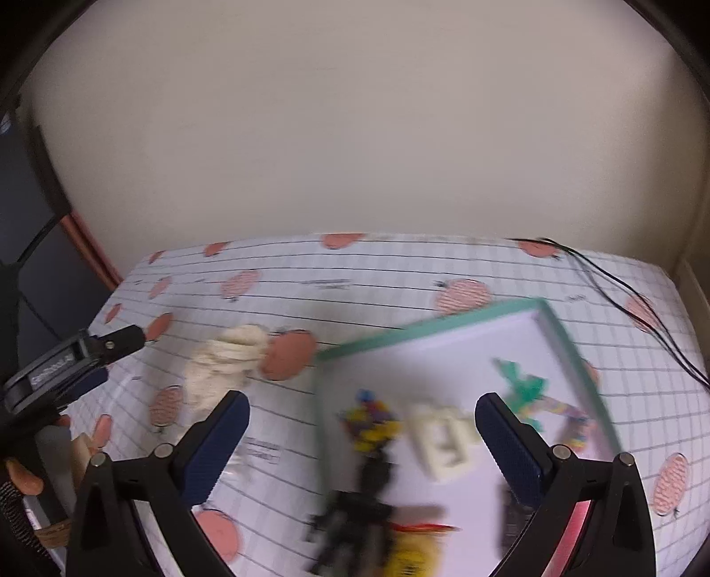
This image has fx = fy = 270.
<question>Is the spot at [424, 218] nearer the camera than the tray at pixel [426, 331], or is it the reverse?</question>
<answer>The tray at pixel [426, 331]</answer>
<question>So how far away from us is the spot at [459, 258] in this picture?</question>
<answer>11.8 in</answer>
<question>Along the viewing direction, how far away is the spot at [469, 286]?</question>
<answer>10.6 in</answer>
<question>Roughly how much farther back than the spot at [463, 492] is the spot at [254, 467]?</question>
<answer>1.8 in</answer>
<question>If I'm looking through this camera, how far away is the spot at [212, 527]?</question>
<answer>6.2 in</answer>
